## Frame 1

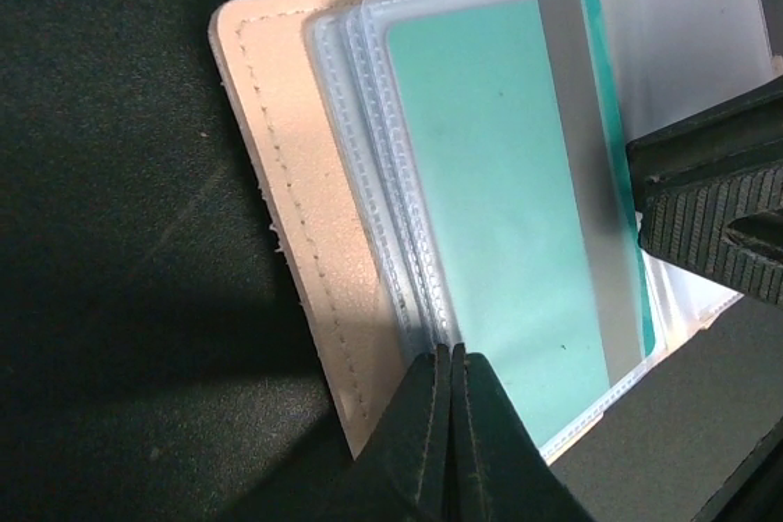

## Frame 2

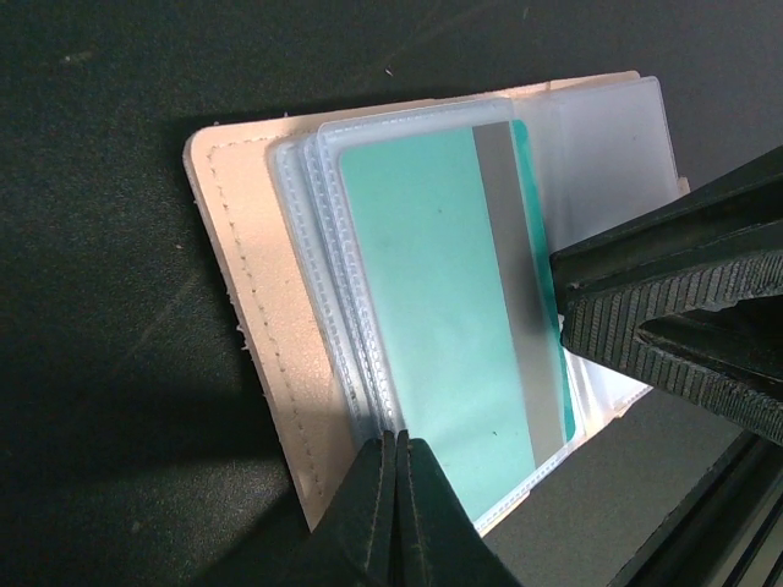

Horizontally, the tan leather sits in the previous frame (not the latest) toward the left.
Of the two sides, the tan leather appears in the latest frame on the left.
